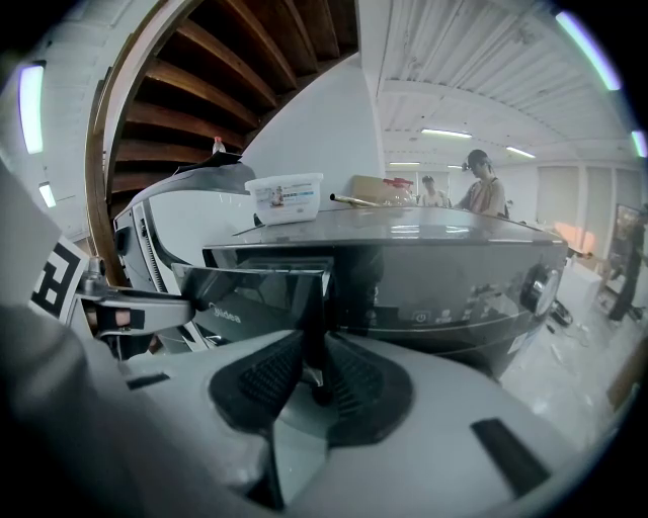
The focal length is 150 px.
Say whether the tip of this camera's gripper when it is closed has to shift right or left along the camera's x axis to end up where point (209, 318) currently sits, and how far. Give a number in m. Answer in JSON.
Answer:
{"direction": "left", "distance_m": 0.113}

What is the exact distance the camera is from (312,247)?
0.148 m

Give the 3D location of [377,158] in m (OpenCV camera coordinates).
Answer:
(0.576, -0.975, 1.270)

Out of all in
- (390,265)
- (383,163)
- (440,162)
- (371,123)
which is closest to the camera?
(390,265)

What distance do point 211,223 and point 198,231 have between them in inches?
1.65

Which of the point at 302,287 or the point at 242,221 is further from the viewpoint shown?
the point at 242,221

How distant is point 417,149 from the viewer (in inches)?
121.61

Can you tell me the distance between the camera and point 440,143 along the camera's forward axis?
2646 millimetres

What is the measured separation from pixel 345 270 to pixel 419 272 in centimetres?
6.7

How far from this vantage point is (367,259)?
13.1cm

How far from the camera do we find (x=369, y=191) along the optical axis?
1210 millimetres

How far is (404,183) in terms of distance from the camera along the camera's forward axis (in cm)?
76.2

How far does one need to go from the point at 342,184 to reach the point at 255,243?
1.452 m

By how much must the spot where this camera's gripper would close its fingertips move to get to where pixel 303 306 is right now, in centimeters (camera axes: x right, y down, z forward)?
(-0.3, -1.9, 0.2)

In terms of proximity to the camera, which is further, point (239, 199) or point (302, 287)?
point (239, 199)

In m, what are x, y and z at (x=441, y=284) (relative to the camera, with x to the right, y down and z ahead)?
(0.113, 0.024, 0.116)

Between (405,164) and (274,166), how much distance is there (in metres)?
4.222

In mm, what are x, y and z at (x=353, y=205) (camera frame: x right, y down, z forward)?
(207, -304, 836)

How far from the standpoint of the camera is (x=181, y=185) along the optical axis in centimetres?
32.6

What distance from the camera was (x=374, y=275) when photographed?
0.437 feet

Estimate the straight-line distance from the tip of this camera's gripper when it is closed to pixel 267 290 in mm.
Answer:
43

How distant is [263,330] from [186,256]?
0.428 meters

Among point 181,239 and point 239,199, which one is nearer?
point 181,239

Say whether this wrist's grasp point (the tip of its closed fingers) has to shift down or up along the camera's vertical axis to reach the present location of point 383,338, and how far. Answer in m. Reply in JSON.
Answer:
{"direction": "down", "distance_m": 0.033}

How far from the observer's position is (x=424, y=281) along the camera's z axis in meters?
0.120

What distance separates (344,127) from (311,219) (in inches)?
57.69

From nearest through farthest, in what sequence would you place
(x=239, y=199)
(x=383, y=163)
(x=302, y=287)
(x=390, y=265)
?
(x=302, y=287)
(x=390, y=265)
(x=239, y=199)
(x=383, y=163)
